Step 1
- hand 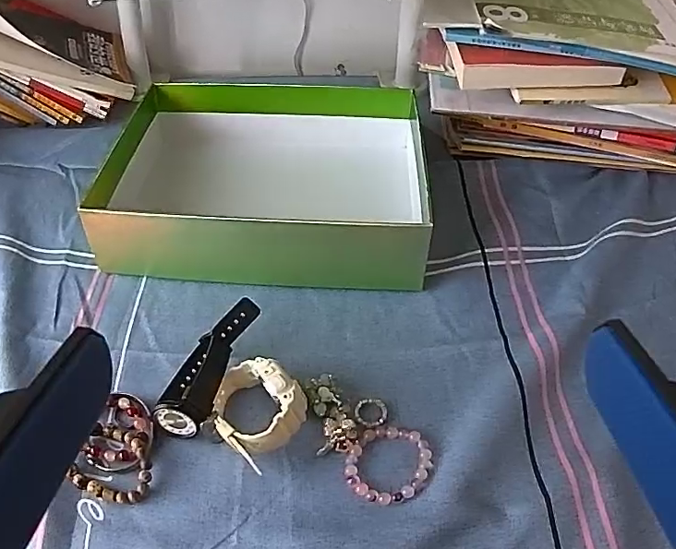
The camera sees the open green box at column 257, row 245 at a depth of forty-three centimetres.
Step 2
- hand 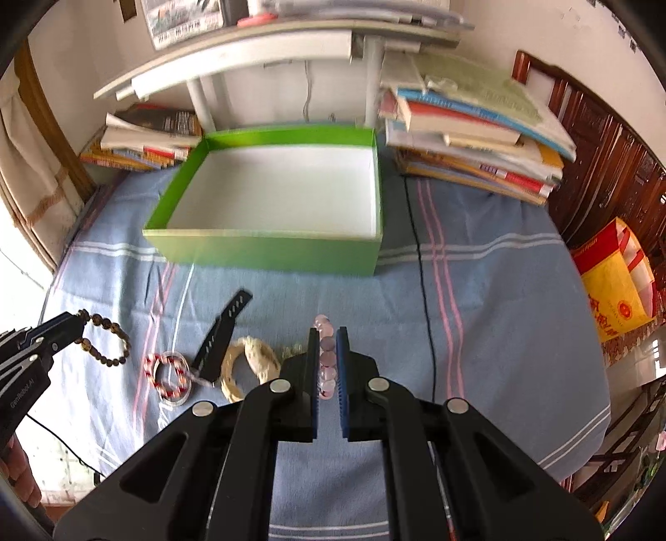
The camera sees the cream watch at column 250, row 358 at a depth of twenty-one centimetres.
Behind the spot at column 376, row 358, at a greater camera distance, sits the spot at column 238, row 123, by twenty-six centimetres.
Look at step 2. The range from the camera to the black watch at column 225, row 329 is twenty-four centimetres.
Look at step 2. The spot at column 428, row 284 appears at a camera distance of twenty-eight centimetres.
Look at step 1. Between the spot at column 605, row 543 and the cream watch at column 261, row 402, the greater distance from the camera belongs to the cream watch at column 261, row 402.
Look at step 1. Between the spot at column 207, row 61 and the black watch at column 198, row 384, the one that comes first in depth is the black watch at column 198, row 384.
